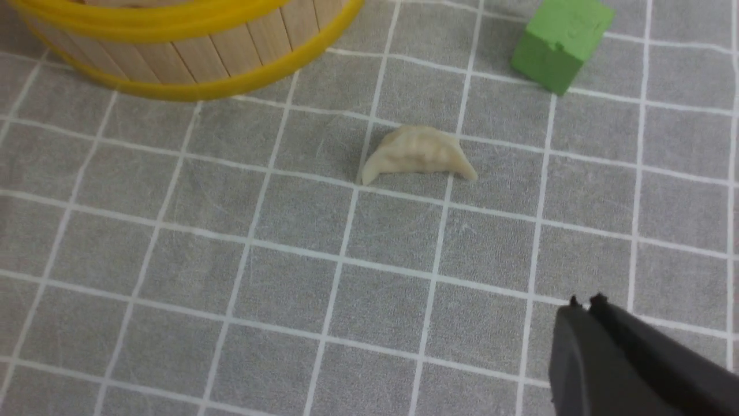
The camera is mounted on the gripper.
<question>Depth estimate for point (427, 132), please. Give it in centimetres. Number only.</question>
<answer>26.0</answer>
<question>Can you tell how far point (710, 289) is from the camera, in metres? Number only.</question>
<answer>0.260</answer>
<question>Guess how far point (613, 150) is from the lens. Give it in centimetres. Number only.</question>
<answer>28.3</answer>
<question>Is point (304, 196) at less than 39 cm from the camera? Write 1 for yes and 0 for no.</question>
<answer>1</answer>
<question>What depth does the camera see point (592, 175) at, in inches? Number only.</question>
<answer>11.0</answer>
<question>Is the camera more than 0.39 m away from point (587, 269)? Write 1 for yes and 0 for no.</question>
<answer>0</answer>
